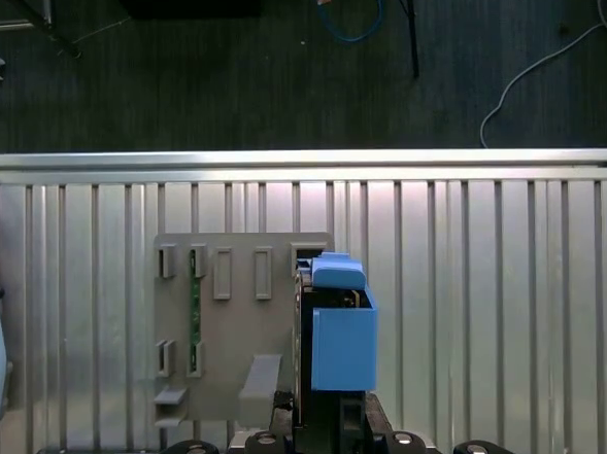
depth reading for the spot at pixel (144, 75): 130 cm.
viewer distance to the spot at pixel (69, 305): 47 cm.
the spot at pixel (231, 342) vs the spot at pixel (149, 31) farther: The spot at pixel (149, 31).
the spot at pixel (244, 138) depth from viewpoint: 130 cm.
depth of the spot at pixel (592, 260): 48 cm.
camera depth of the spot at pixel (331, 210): 48 cm.
